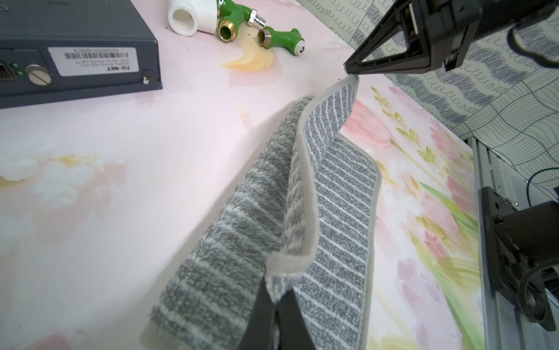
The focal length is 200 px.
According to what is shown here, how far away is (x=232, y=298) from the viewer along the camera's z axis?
11.6 centimetres

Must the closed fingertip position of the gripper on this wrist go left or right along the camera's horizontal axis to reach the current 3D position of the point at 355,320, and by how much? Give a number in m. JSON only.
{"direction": "right", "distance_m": 0.055}

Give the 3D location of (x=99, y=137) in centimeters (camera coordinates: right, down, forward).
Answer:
(-12.6, -2.2, 13.8)

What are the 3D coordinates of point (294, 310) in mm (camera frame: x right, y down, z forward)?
(6, 46, 69)

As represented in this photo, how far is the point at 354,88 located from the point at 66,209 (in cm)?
26.6

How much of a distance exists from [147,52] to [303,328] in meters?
0.199

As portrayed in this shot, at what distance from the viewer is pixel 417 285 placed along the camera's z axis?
0.178 metres

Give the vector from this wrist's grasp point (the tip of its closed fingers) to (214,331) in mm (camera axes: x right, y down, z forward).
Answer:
(-34, 31, 11)

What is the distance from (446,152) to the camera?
353mm

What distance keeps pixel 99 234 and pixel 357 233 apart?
0.185m

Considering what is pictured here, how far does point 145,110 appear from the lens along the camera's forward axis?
0.535 feet

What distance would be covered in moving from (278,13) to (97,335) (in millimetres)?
488

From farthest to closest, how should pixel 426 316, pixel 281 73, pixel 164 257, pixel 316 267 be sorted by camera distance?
1. pixel 281 73
2. pixel 426 316
3. pixel 316 267
4. pixel 164 257

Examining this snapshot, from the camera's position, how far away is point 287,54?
12.32 inches

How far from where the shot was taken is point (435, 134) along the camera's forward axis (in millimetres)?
382

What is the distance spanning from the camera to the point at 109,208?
11.9 cm

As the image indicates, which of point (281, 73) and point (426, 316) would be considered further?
point (281, 73)

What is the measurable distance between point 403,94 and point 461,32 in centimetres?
28.3

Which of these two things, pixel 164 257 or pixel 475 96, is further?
pixel 475 96

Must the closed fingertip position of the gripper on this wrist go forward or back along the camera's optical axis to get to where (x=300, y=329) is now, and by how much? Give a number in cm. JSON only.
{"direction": "back", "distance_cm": 3.3}

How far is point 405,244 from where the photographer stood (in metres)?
0.198

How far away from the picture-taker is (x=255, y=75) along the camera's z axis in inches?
9.69

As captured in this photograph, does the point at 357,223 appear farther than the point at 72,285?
Yes

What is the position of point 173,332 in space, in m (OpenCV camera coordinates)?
(-0.053, 0.078, 0.101)

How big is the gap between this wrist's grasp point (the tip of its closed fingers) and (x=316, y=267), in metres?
0.058

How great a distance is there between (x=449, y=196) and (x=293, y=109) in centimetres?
25.4

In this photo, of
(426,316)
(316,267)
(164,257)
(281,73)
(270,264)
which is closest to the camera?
(270,264)
